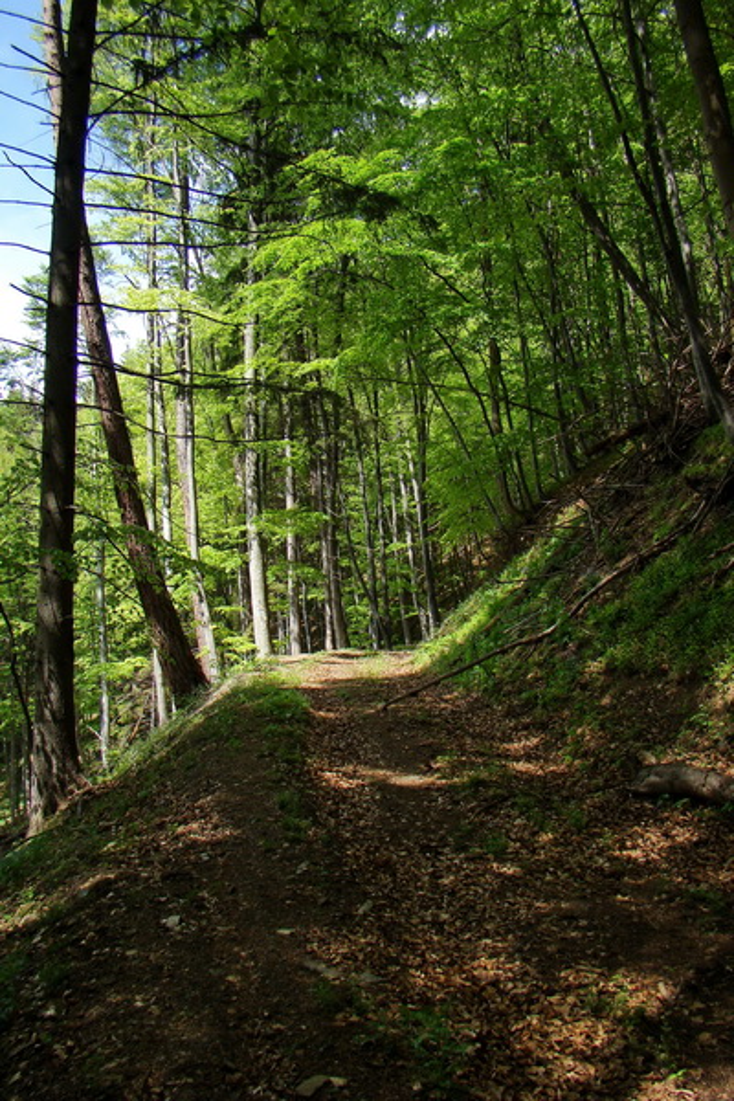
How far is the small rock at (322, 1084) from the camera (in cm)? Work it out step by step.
Opposite edges: (295, 1094), (345, 1078)
Actual size ≈ 21.2 cm
Size in the image = sqrt((345 - 295)^2 + (1094 - 1078)^2) = 52 px
Focal length ≈ 630 px
Depth = focal length * actual size / size in the image = 630 * 21.2 / 52 = 256.8 cm
